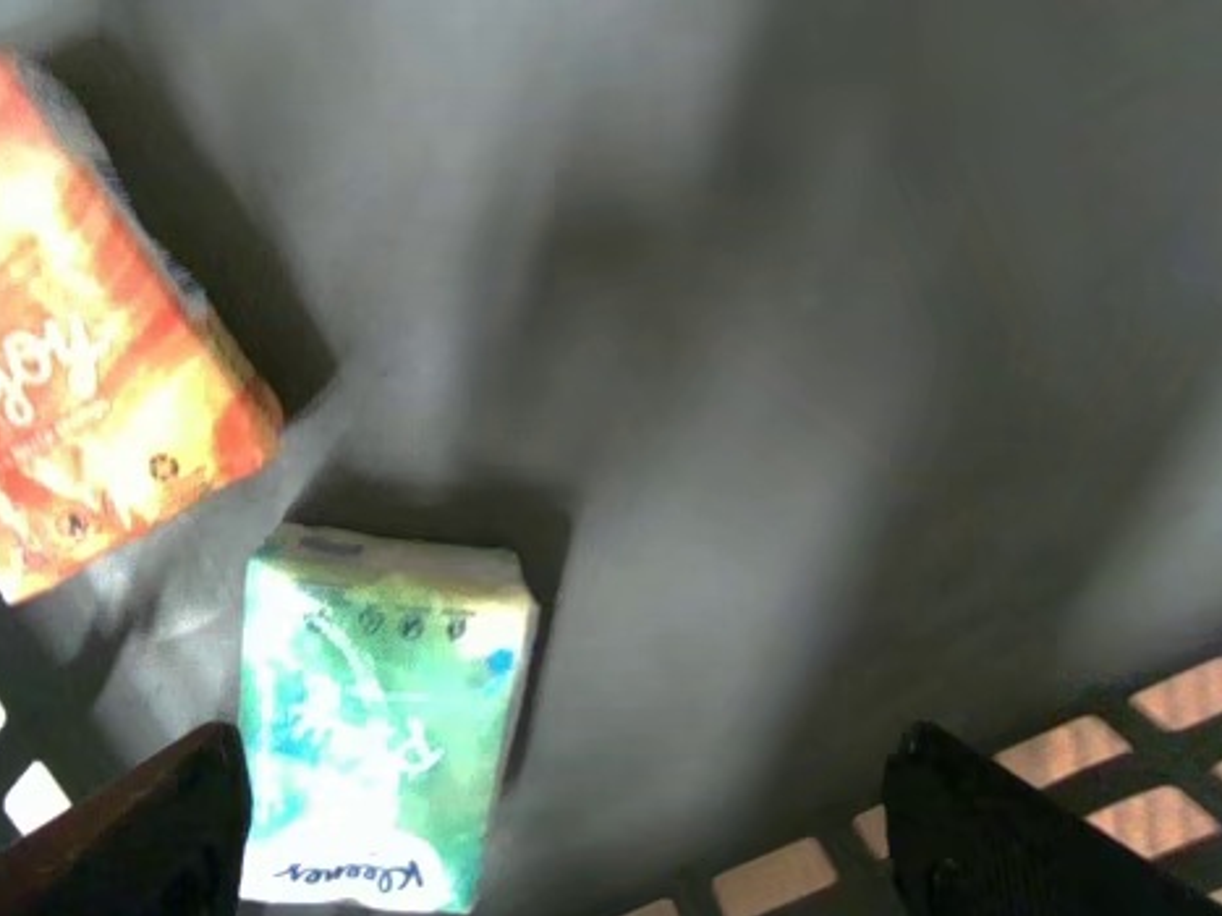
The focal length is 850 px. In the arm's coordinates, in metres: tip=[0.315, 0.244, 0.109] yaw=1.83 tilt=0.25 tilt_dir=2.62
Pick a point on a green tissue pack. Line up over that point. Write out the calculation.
Green tissue pack: at (388, 618)
Going straight down, the gripper lands at: (479, 514)
Gap right in the picture ≈ -0.019 m
Gap up in the picture ≈ -0.010 m
Picture right, in the arm's axes = (cos(yaw), sin(yaw)) = (cos(1.83), sin(1.83)) = (-0.256, 0.967)
Picture up, in the arm's axes = (-sin(yaw), cos(yaw)) = (-0.967, -0.256)
Move = gap right × picture right + gap up × picture up = -0.019 × (-0.256, 0.967) + (-0.010) × (-0.967, -0.256) = (0.015, -0.016) m
New position = tip + move = (0.315, 0.244) + (0.015, -0.016) = (0.330, 0.228) m
Distance to move = √(0.015² + (-0.016)²) = 0.022 m
Lined up already (within 0.02 m)? 0.022 ≥ 0.02, so no
